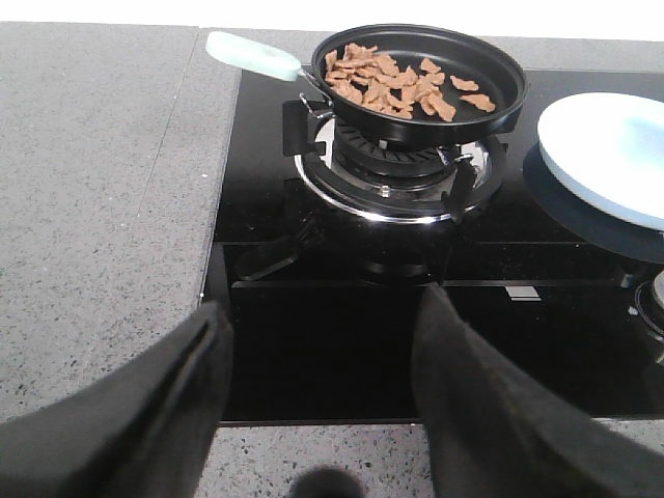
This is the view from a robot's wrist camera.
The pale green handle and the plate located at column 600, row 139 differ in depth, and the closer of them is the pale green handle.
